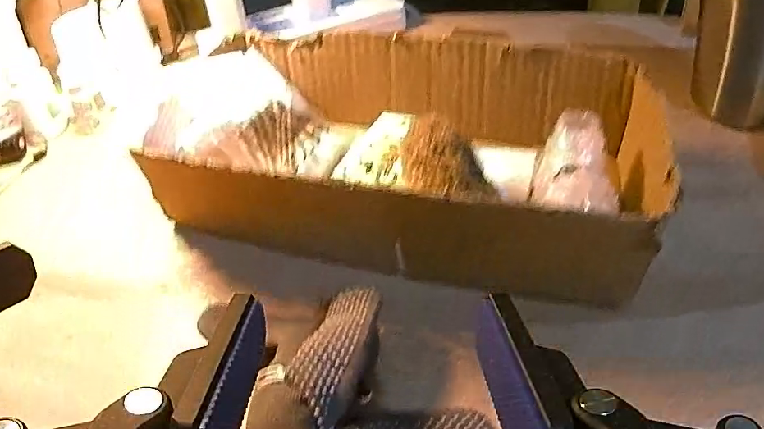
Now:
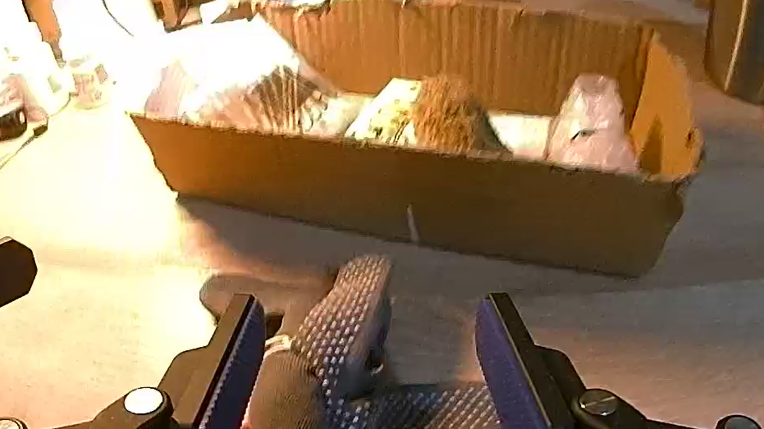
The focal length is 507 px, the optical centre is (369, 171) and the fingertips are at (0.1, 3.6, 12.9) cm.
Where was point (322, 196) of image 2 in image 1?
[314, 230]
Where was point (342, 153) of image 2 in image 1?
[332, 193]
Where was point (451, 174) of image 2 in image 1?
[437, 212]
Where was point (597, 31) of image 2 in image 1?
[583, 66]
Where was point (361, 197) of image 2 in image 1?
[351, 231]
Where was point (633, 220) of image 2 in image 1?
[612, 255]
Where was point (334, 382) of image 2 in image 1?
[325, 411]
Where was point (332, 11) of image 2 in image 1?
[325, 45]
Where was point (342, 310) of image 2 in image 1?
[333, 342]
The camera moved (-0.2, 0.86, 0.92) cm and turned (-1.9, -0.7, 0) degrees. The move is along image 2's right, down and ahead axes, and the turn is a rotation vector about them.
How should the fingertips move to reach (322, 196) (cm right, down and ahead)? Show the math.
In image 1: (314, 230)
Lens distortion: small
Without the rotation = (314, 230) rotated by (1.9, 0.7, 0) degrees = (320, 213)
Disparity in y = 213 − 196 = 17 px
Pixels from centre = 213 − 171 = 42 px
Depth = (focal length × move down − pixels from centre × move ahead) / disparity = (507 × 0.86 − 42 × 0.92) / 17 = (436.02 − 38.64) / 17 = 397.38 / 17 = 23.4 cm
Right of the camera = (x − centre x) × depth / focal length = (322 − 369) × 23.4 / 507 = -2.2 cm
Down from the camera = (y − centre y) × depth / focal length = (196 − 171) × 23.4 / 507 = 1.2 cm
Offset = (right, down, depth) − fingertips = (-2.2, 1.2, 23.4) − (0.1, 3.6, 12.9) = (-2.3, -2.4, 10.5) cm
Is that point where the fingertips would close? no
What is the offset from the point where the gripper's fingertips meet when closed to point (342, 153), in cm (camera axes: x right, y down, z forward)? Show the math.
In image 1: (332, 193)
Lens distortion: small
Without the rotation = (332, 193) rotated by (1.9, 0.7, 0) degrees = (338, 176)
Disparity in y = 176 − 153 = 23 px
Pixels from centre = 176 − 171 = 5 px
Depth = (focal length × move down − pixels from centre × move ahead) / disparity = (507 × 0.86 − 5 × 0.92) / 23 = (436.02 − 4.6) / 23 = 431.42 / 23 = 18.8 cm
Right of the camera = (x − centre x) × depth / focal length = (342 − 369) × 18.8 / 507 = -1.0 cm
Down from the camera = (y − centre y) × depth / focal length = (153 − 171) × 18.8 / 507 = -0.7 cm
Offset = (right, down, depth) − fingertips = (-1.0, -0.7, 18.8) − (0.1, 3.6, 12.9) = (-1.1, -4.3, 5.9) cm
Is that point where the fingertips would close? no
